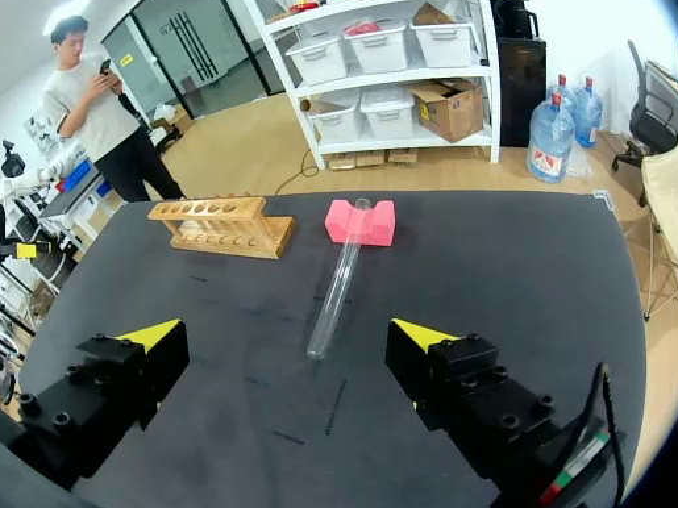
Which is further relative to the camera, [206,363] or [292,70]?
[292,70]

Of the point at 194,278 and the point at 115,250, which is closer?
the point at 194,278

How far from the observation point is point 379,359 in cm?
26.5

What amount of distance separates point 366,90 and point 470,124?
67.0cm

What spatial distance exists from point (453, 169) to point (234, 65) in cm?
317.8

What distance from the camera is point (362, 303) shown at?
1.016ft

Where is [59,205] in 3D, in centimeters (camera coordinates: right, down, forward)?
(-188.8, -27.6, 115.8)

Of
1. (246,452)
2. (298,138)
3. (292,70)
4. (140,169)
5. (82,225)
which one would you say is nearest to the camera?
(246,452)

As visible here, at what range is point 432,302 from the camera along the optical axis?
0.289 meters

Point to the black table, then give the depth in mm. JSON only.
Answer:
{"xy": [525, 274], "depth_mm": 272}

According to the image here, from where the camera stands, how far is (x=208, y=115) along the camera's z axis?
3.564 m

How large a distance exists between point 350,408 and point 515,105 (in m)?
1.742

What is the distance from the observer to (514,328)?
0.796 feet

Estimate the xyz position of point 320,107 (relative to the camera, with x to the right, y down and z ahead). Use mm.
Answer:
(-89, -883, 1515)

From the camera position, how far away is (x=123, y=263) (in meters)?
0.470

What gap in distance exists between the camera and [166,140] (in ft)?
10.352

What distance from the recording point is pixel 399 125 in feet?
4.677

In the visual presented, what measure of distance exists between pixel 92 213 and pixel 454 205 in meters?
4.320

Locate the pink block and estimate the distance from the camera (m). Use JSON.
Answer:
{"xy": [362, 221], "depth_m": 0.347}
